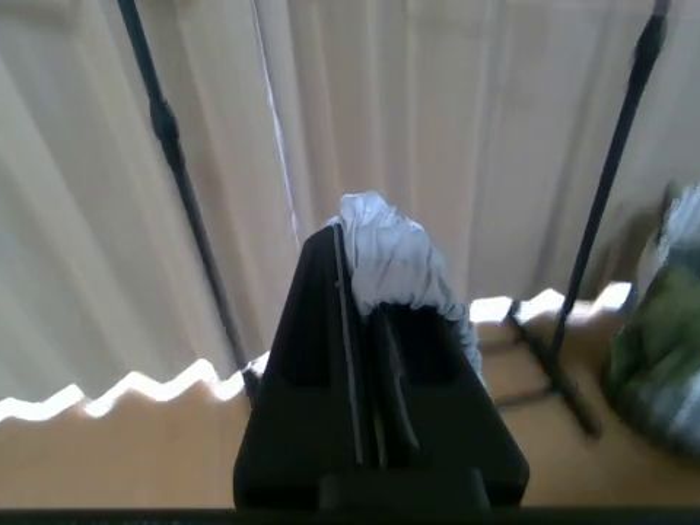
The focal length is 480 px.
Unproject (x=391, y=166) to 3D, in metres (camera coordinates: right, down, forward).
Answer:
(0.081, -0.196, 0.991)

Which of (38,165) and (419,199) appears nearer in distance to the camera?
(38,165)

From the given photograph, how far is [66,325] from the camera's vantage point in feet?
3.613

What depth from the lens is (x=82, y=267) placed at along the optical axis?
1.001 m

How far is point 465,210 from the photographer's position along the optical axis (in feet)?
3.546

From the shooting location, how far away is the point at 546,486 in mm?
1068

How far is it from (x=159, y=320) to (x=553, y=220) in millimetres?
1000

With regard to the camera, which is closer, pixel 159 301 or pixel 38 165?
pixel 38 165

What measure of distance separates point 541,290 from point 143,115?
3.681 ft

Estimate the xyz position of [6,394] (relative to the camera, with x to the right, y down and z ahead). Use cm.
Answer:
(-91.7, 35.3, 120.6)

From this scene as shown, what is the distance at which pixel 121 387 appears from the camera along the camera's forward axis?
1312 millimetres

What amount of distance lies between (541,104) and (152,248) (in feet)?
2.845

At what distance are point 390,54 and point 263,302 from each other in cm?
65.0

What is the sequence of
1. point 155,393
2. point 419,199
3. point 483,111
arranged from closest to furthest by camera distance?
point 483,111
point 419,199
point 155,393

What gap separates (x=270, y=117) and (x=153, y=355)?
0.737 m

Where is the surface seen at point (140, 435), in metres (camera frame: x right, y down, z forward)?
(-0.554, 0.456, 1.222)

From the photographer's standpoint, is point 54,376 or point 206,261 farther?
point 54,376

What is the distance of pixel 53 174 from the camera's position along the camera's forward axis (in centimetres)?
82.5

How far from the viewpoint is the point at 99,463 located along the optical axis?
1.174 metres

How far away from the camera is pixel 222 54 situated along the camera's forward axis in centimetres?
77.6

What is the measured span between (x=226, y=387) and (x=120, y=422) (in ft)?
0.982

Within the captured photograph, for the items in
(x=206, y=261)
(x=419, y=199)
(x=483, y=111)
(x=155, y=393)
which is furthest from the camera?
(x=155, y=393)

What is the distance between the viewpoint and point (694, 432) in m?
0.959
